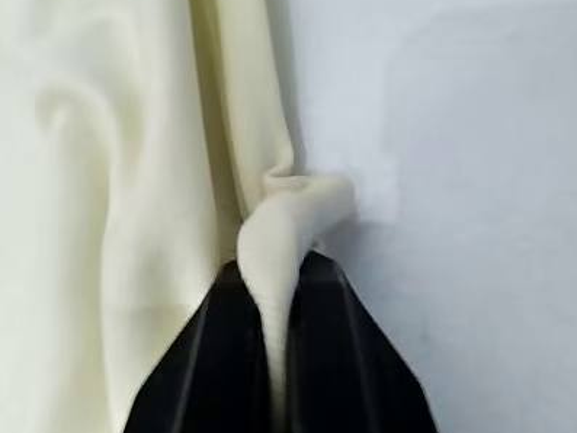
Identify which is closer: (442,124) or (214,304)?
(214,304)

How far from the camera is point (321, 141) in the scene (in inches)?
4.18

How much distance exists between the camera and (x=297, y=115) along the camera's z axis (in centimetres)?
10.7

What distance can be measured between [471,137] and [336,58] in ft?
0.126

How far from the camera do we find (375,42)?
0.111m

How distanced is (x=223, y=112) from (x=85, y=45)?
0.146ft

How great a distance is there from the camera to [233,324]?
6.3 cm

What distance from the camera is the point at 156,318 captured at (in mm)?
86

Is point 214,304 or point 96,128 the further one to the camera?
point 96,128

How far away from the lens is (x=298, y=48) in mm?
112

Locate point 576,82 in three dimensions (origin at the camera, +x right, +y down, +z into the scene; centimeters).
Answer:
(6.2, -2.9, 9.4)

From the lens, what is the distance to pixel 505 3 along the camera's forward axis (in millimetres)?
103

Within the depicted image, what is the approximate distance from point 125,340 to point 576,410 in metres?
0.087

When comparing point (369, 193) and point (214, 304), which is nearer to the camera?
point (214, 304)

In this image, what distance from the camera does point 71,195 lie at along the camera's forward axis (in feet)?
0.349

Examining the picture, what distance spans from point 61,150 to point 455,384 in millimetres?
105

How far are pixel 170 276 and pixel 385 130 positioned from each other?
0.059 m

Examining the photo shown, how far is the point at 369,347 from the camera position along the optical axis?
6.0 cm

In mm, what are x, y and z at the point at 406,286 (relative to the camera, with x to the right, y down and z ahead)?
(26, 15, 94)

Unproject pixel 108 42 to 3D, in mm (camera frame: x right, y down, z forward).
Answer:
(-45, -44, 119)

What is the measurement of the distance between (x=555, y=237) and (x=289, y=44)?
7.5 cm
